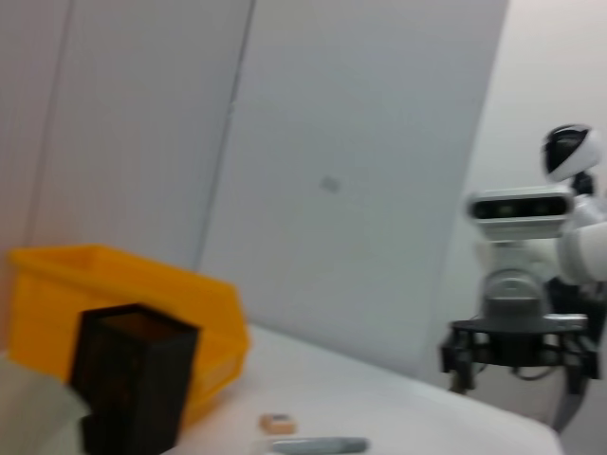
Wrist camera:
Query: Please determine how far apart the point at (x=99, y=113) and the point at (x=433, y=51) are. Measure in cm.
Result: 51.8 cm.
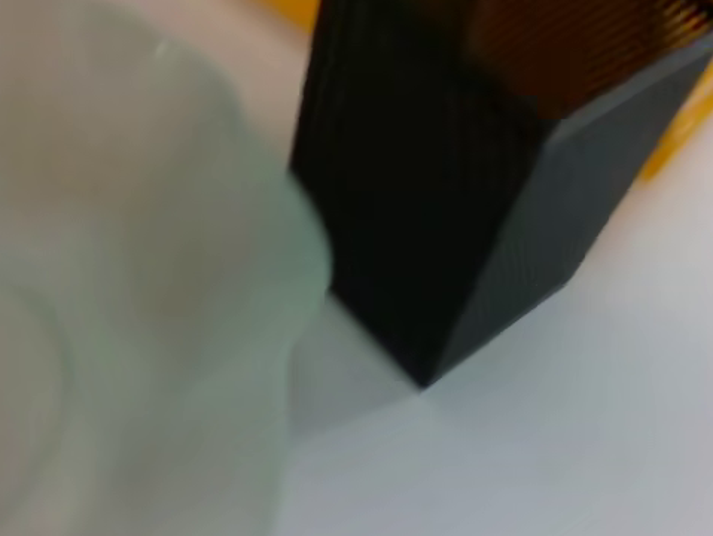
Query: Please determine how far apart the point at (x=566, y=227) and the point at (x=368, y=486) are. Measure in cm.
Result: 9.1 cm.
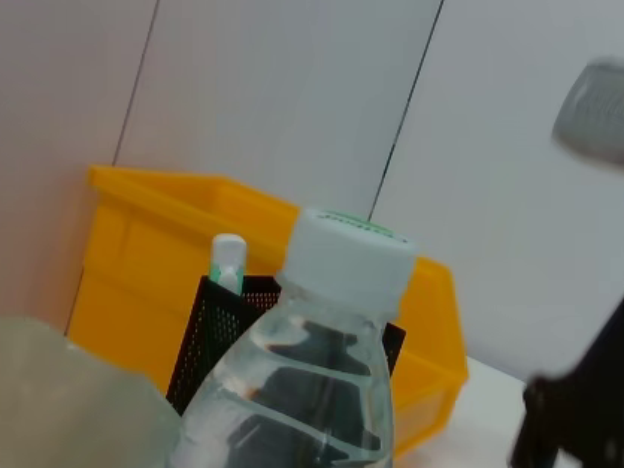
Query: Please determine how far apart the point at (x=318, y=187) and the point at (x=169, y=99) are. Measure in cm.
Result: 24.9 cm.
